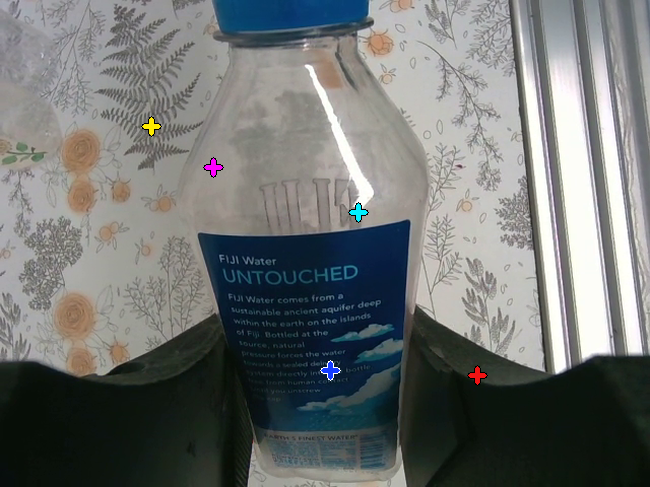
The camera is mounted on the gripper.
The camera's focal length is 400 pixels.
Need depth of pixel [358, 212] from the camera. Around 0.072 metres.
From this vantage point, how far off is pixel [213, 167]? Around 0.077 metres.
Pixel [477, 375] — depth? Its depth is about 0.067 metres.
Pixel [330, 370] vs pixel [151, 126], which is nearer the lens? That's pixel [330, 370].
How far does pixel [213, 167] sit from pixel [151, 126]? 0.310 metres
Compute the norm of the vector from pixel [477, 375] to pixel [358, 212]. The distance is about 0.035 metres.
